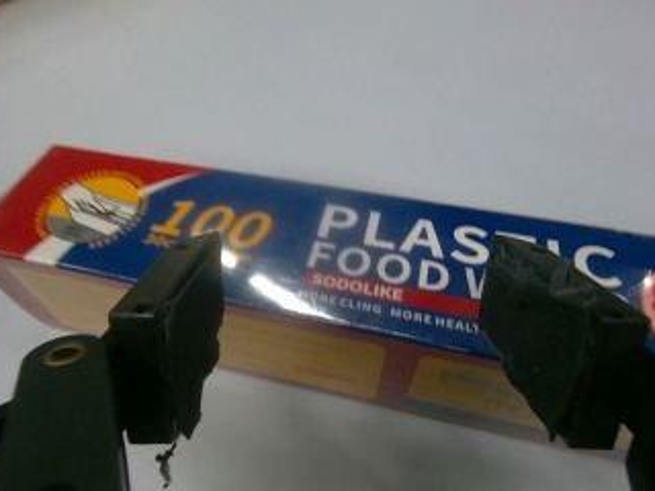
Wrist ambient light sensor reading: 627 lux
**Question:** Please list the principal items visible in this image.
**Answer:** A printed box and two black gripper fingers.

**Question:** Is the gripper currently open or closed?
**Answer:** Open.

**Question:** How far away does the point at [559, 379] sit from the point where this was shot in cm? Reply in plain English.
**Answer:** The point at [559, 379] sits about 7.4 cm away.

**Question:** How far does the box at [408, 273] sit from the point at [559, 379] in cm? Reply in plain English.
**Answer:** Straight line: 5.8 cm.

**Question:** Please compare the box at [408, 273] and the point at [179, 29] and say which is nearer to the camera. Reply in plain English.
**Answer:** Closer: the box at [408, 273]

**Question:** depth from camera for the point at [183, 23]
Measure in cm. Reply in plain English.
**Answer:** Close to 33.4 cm.

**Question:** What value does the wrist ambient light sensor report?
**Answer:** 627 lux.

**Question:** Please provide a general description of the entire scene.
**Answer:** A long, mainly blue and red box with printed lettering lies on a pale, plain surface. Two dark gripper fingers with worn edges extend into the view from the lower left and lower right, in front of the box.

